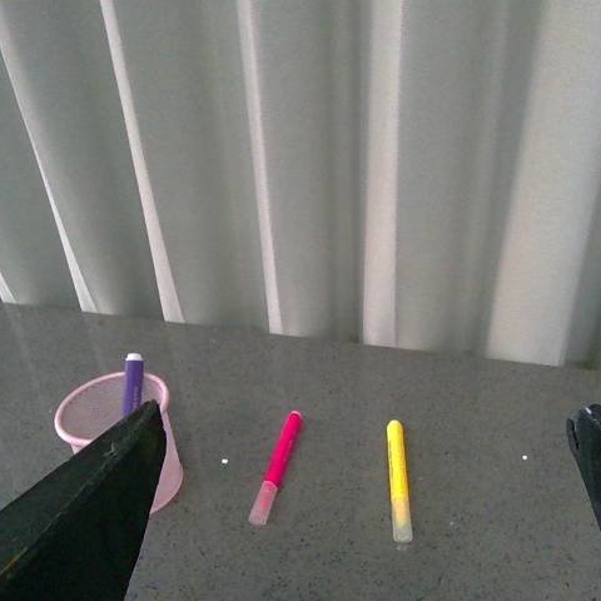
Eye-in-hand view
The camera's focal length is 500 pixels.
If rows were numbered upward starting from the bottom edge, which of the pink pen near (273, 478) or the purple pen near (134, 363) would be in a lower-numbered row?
The pink pen.
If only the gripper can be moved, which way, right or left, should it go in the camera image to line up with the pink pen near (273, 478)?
Left.
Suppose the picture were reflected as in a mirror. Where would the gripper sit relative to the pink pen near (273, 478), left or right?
Left.
